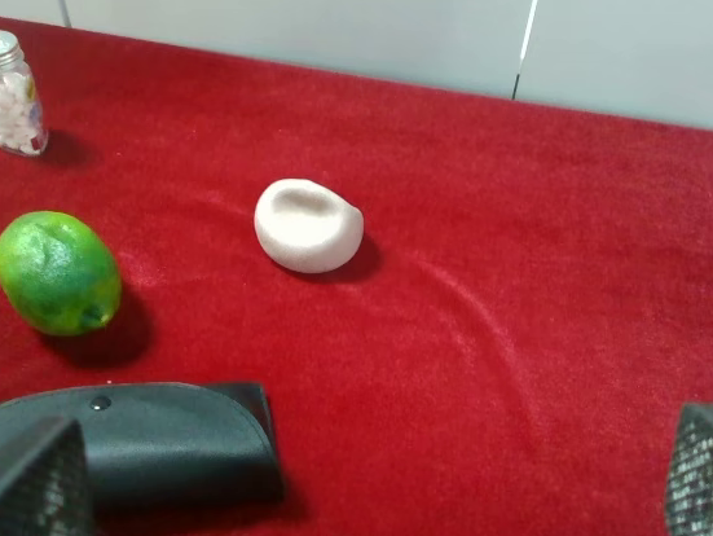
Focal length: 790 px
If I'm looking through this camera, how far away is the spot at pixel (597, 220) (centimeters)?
In this image, the depth of the spot at pixel (597, 220) is roughly 56.2 cm.
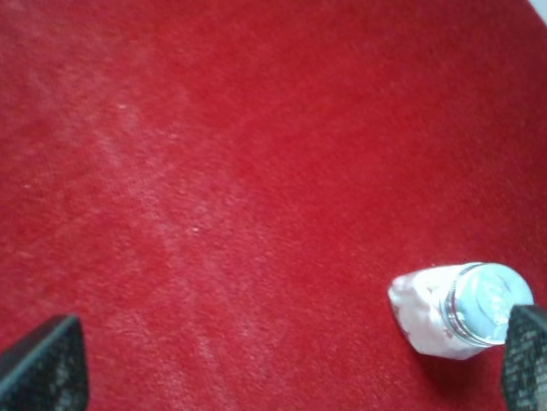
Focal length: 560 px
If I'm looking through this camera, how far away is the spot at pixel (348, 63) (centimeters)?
In this image, the depth of the spot at pixel (348, 63) is roughly 32.6 cm.
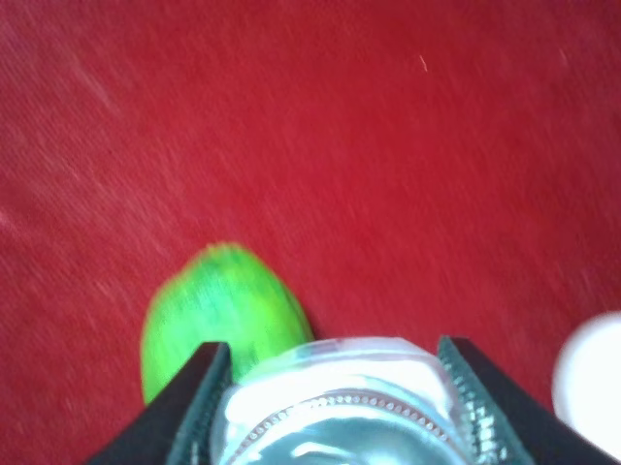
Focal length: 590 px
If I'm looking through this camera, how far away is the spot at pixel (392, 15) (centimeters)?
In this image, the depth of the spot at pixel (392, 15) is roughly 26.4 cm.
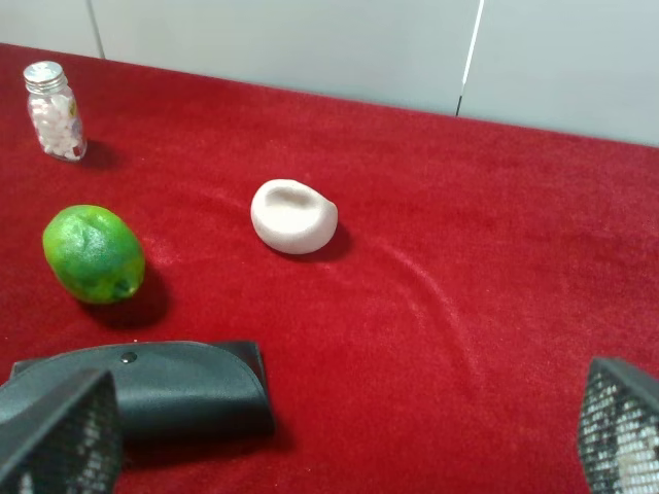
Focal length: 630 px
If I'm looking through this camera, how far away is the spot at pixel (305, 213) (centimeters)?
In this image, the depth of the spot at pixel (305, 213) is roughly 50.0 cm.
